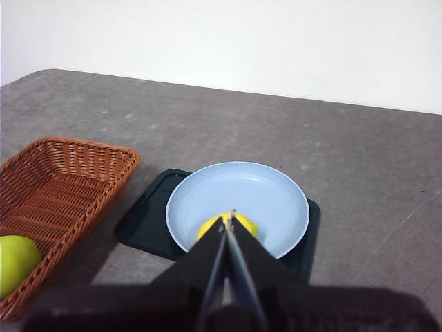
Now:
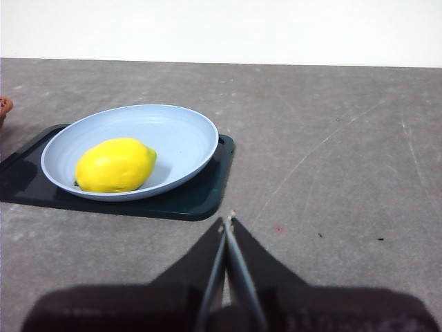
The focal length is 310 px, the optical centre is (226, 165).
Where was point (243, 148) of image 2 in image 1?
[328, 216]
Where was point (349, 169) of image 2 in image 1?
[429, 258]
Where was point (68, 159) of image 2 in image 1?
[183, 214]
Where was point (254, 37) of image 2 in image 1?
[342, 79]
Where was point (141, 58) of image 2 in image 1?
[230, 87]
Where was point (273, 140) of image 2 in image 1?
[357, 210]
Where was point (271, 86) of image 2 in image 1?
[355, 136]
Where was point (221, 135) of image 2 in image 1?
[308, 200]
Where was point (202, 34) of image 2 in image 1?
[290, 72]
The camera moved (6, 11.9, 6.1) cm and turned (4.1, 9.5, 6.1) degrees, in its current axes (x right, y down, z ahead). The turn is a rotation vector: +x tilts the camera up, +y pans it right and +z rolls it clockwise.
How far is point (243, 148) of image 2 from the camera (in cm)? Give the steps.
Match in image 1: (328, 216)
Lens distortion: small
With the camera's turn undone = (328, 216) rotated by (-4.1, -9.5, -6.1) degrees = (280, 228)
Parallax in y = 228 - 148 = 80 px
Pixels from centre = 228 - 165 = 63 px
Depth = (focal length * move down - pixels from centre * move ahead) / parallax = (310 * 11.9 - 63 * 6.1) / 80 = (3689 - 384.3) / 80 = 3304.7 / 80 = 41.3 cm
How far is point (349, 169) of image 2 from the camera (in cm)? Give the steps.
Match in image 1: (429, 258)
Lens distortion: small
With the camera's turn undone = (429, 258) rotated by (-4.1, -9.5, -6.1) degrees = (374, 255)
Parallax in y = 255 - 169 = 86 px
Pixels from centre = 255 - 165 = 90 px
Depth = (focal length * move down - pixels from centre * move ahead) / parallax = (310 * 11.9 - 90 * 6.1) / 86 = (3689 - 549) / 86 = 3140 / 86 = 36.5 cm
